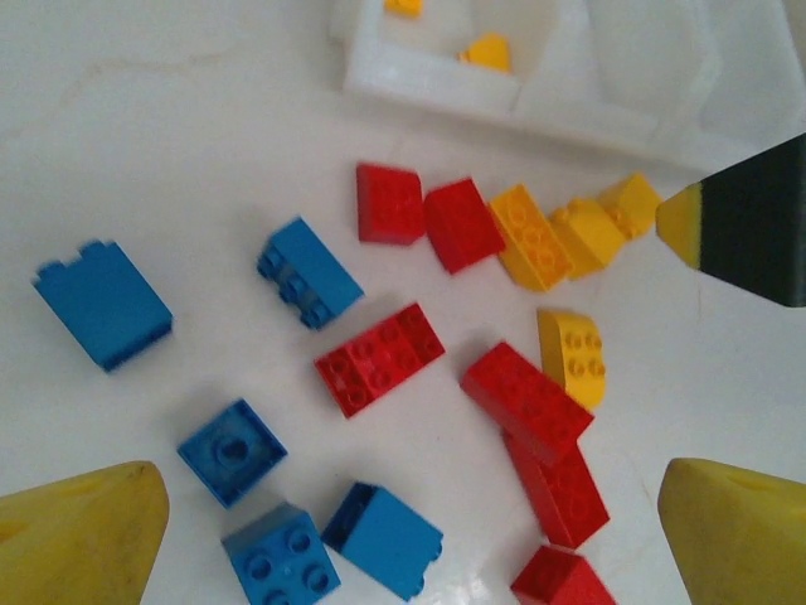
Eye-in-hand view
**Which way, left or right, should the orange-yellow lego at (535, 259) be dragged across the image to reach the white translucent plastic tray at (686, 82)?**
right

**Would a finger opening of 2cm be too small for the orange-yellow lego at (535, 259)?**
yes

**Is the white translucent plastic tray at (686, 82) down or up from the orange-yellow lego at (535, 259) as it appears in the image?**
up

